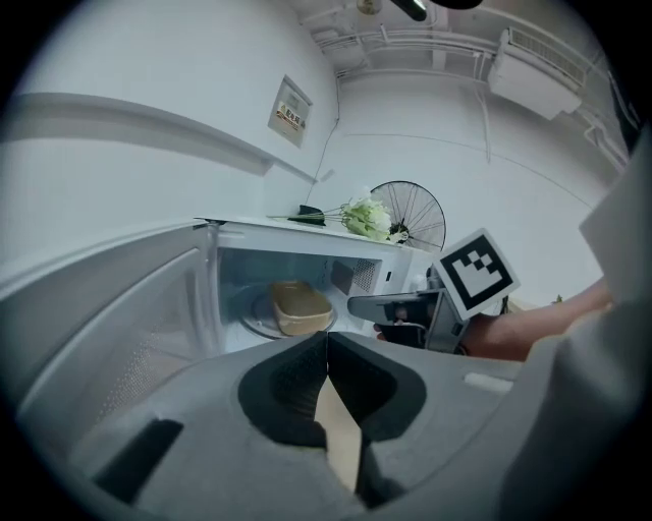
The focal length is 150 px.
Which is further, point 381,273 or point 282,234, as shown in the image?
point 381,273

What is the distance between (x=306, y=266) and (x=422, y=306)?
0.416 meters

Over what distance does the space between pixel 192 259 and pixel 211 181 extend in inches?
43.09

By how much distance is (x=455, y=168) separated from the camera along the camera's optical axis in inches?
44.32

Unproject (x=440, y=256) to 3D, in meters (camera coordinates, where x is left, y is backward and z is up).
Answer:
(-0.112, -0.131, 0.001)

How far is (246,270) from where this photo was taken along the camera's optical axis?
0.432 metres

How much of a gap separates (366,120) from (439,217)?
140.6cm

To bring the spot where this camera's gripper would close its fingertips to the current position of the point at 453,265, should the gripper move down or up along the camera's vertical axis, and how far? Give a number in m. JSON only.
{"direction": "up", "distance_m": 0.047}

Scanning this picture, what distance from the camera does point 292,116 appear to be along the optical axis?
106.2 cm

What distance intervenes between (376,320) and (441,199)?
65.19 inches

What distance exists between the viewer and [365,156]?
1.496 meters

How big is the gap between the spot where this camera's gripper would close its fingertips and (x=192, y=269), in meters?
0.135

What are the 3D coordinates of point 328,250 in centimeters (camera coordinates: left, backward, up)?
(-0.4, -23.4, 1.2)

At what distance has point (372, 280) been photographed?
0.323m

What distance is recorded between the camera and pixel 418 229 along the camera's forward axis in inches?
42.38

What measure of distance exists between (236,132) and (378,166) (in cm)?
135.2

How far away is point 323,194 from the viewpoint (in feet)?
5.768

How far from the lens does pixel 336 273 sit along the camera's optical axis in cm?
45.0

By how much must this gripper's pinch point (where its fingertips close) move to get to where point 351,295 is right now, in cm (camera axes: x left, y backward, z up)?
(-5.8, -26.9, -4.0)

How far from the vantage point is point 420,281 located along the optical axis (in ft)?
0.997

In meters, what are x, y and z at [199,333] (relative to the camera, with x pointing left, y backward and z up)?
(0.136, -0.129, -0.081)

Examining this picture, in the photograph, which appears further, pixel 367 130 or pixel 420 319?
pixel 367 130

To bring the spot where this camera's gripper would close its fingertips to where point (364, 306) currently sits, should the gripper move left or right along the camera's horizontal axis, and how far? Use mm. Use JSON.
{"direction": "right", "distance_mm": 41}

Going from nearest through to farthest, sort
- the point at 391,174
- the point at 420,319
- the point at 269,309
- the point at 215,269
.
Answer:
1. the point at 420,319
2. the point at 215,269
3. the point at 269,309
4. the point at 391,174

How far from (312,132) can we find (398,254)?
1.656 metres

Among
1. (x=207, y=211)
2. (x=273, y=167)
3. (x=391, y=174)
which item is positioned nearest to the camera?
(x=207, y=211)

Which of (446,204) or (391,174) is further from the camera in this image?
(391,174)
